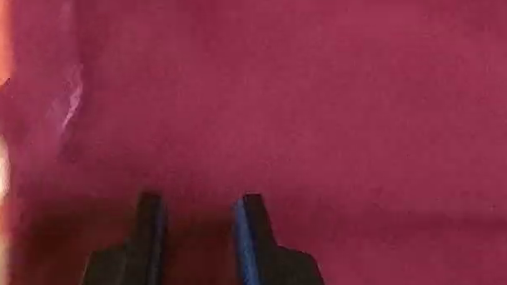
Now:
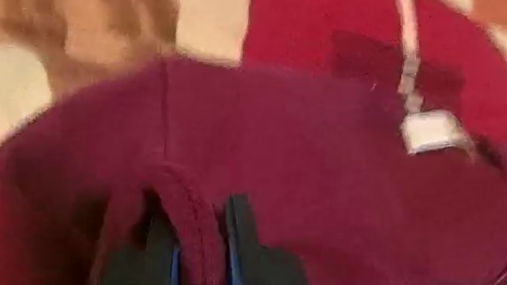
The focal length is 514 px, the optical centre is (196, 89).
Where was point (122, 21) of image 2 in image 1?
out of view
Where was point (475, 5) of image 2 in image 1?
out of view
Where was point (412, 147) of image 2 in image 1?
out of view
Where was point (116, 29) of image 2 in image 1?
out of view
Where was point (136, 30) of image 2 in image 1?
out of view
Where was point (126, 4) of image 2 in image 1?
out of view
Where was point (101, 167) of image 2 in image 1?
out of view
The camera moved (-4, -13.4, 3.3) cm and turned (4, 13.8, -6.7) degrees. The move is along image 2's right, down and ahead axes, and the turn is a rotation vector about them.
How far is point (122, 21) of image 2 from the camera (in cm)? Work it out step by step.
Same point in image 1: out of view, so can't triangulate
Depth by eye ≈ 26.0 cm
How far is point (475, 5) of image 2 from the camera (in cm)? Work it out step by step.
Same point in image 1: out of view, so can't triangulate
Depth by eye ≈ 43.8 cm
